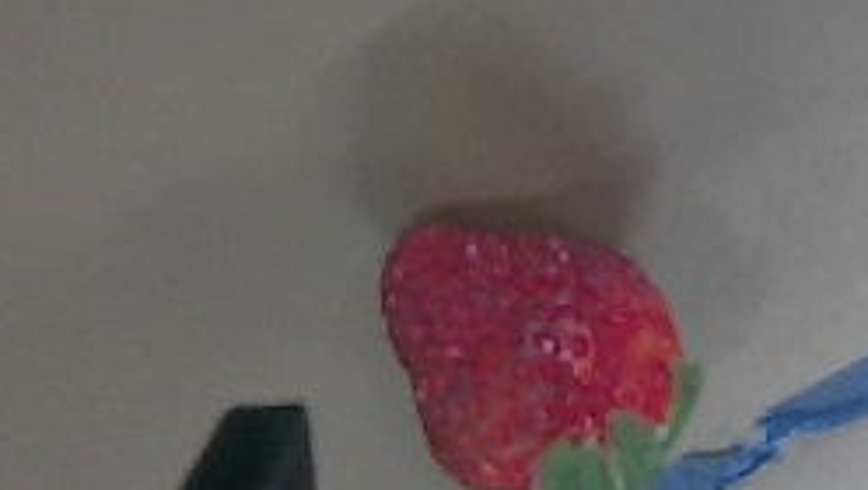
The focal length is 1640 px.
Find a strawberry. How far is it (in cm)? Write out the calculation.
Pixel: (540, 348)
Edge pixels: (419, 408), (669, 318)
Size in the image = sqrt((669 - 419)^2 + (408 - 318)^2) = 266 px
Actual size: about 3.0 cm
Depth = focal length * actual size / size in the image = 1640 * 3.0 / 266 = 18.5 cm
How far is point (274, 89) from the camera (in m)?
0.183
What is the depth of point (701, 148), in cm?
19.2
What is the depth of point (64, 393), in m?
0.209
